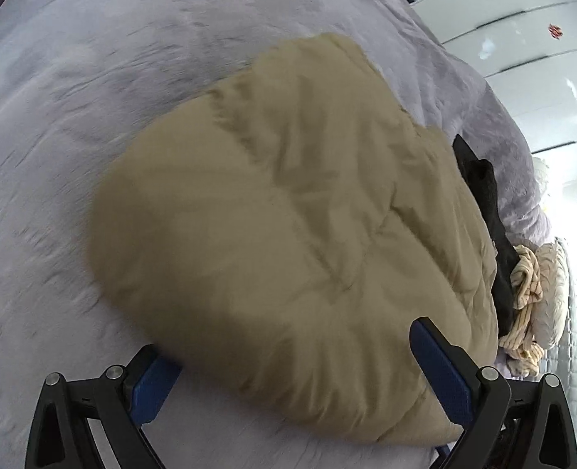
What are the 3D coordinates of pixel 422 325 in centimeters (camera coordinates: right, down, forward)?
(5.7, 3.8, 9.3)

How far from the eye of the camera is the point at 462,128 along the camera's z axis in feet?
2.004

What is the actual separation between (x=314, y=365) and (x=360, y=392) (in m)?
0.036

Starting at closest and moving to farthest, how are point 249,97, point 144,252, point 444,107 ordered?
point 144,252 < point 249,97 < point 444,107

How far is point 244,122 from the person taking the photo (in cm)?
9.7

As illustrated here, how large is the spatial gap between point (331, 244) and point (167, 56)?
141 millimetres

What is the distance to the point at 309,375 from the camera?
0.094m

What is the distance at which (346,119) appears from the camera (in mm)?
128

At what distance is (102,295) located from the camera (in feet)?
0.258

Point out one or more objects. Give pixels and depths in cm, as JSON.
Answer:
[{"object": "black garment", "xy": [485, 209], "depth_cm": 39.8}, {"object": "folded tan quilted jacket", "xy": [298, 230], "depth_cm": 10.8}]

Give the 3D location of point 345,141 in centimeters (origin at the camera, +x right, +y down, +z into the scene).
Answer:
(3.0, -4.9, 12.7)

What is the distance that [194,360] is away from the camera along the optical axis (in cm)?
8.4

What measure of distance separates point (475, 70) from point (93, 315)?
1.161 m

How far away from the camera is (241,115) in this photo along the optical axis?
9.6 centimetres

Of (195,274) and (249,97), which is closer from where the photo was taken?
(195,274)

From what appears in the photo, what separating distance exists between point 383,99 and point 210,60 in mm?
116

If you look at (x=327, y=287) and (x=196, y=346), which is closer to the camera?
(x=196, y=346)

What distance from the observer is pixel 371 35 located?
32.1 cm
